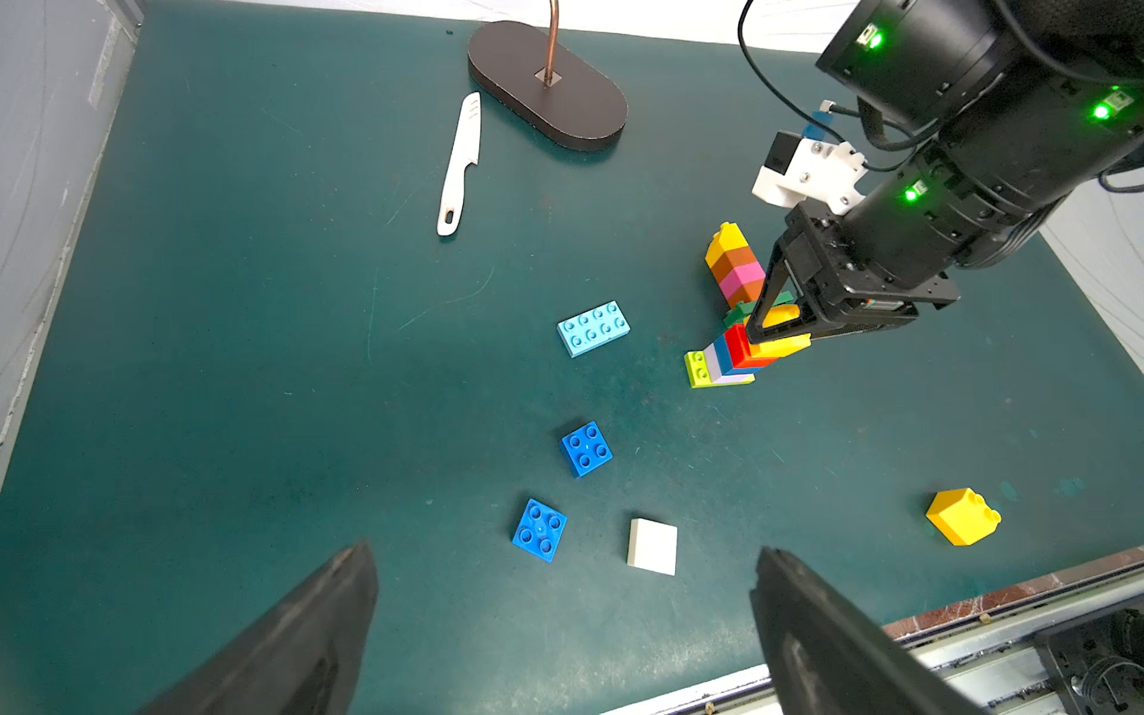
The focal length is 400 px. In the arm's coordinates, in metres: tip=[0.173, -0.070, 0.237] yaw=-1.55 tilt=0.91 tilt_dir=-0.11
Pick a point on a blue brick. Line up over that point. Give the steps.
Blue brick: pixel (542, 522)
Going straight down, the gripper lands at: (514, 552)
Offset right in the picture ≈ 0.019 m
Offset up in the picture ≈ 0.020 m
Picture right, in the arm's axes = (cos(yaw), sin(yaw)) = (cos(-1.55), sin(-1.55)) = (0.021, -1.000)
Picture up, in the arm's axes = (-sin(yaw), cos(yaw)) = (1.000, 0.021)
Move = offset right × picture right + offset up × picture up = 0.019 × (0.021, -1.000) + 0.020 × (1.000, 0.021) = (0.020, -0.019) m
Target = tip + move = (0.173, -0.070) + (0.020, -0.019) = (0.193, -0.089) m
Distance to move = √(0.020² + (-0.019)²) = 0.028 m
Lined up to begin with (within 0.02 m)? 0.028 ≥ 0.02, so no
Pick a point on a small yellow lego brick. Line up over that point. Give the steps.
Small yellow lego brick: pixel (963, 517)
Going straight down, the gripper lands at: (514, 552)
Offset right in the picture ≈ 0.383 m
Offset up in the picture ≈ 0.023 m
Picture right, in the arm's axes = (cos(yaw), sin(yaw)) = (cos(-1.55), sin(-1.55)) = (0.021, -1.000)
Picture up, in the arm's axes = (-sin(yaw), cos(yaw)) = (1.000, 0.021)
Move = offset right × picture right + offset up × picture up = 0.383 × (0.021, -1.000) + 0.023 × (1.000, 0.021) = (0.031, -0.383) m
Target = tip + move = (0.173, -0.070) + (0.031, -0.383) = (0.204, -0.453) m
Distance to move = √(0.031² + (-0.383)²) = 0.384 m
Lined up to begin with (within 0.02 m)? 0.384 ≥ 0.02, so no
